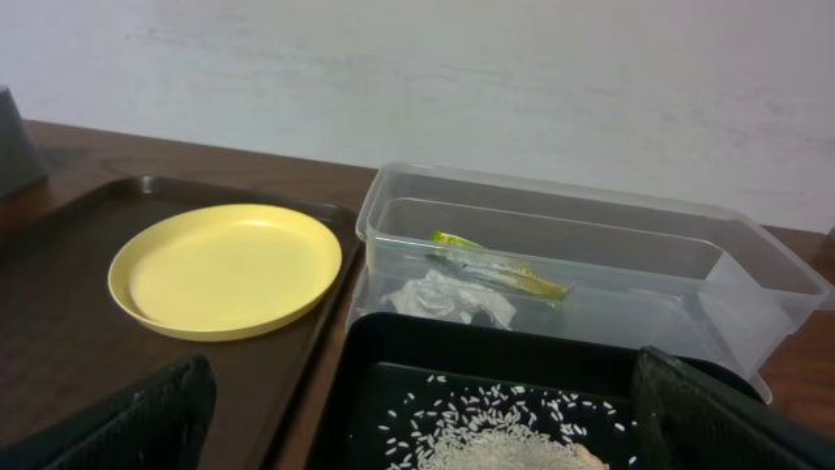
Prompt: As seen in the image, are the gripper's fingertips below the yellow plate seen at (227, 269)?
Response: yes

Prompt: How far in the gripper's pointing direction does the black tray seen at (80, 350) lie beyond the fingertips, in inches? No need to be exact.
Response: 6

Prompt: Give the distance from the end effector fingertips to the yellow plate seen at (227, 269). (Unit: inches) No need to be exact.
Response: 13

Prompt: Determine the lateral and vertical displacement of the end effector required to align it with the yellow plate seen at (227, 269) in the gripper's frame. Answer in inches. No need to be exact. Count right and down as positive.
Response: (-7, 5)

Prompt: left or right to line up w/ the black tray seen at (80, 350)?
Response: left

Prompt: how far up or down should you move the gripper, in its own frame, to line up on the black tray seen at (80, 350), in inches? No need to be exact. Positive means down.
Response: 5

